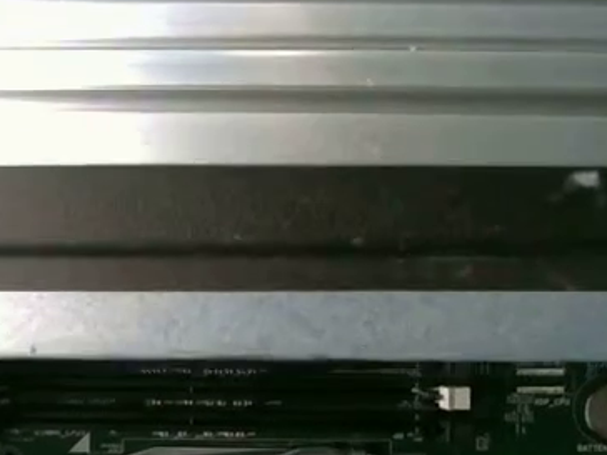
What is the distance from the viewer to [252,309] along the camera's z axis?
0.061 m

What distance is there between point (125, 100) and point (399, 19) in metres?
0.102

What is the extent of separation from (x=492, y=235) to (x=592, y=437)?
179 millimetres

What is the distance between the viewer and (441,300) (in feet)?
0.204

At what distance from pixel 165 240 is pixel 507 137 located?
205mm

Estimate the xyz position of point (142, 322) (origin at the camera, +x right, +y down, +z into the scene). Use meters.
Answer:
(-0.015, 0.009, 0.061)

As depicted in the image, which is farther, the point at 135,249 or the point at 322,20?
the point at 322,20

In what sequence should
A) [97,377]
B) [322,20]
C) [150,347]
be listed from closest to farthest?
[150,347]
[97,377]
[322,20]

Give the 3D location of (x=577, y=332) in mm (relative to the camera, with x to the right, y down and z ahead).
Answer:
(26, 10, 63)

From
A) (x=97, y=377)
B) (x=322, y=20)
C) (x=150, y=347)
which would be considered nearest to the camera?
(x=150, y=347)

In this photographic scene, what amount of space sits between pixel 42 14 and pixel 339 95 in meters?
0.111

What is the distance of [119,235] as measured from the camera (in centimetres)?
6.1

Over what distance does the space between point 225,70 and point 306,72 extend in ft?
0.094

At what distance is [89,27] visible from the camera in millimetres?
239

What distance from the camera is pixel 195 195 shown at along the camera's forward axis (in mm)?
62

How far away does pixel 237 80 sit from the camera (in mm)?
240

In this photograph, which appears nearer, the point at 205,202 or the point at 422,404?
the point at 205,202

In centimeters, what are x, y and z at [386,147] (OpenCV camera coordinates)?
(2.9, -2.8, 24.2)

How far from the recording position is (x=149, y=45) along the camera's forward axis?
24.1 cm

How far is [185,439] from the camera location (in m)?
0.205

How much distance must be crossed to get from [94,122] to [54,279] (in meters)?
0.190

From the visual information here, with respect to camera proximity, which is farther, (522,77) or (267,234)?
(522,77)

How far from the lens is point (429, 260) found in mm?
63
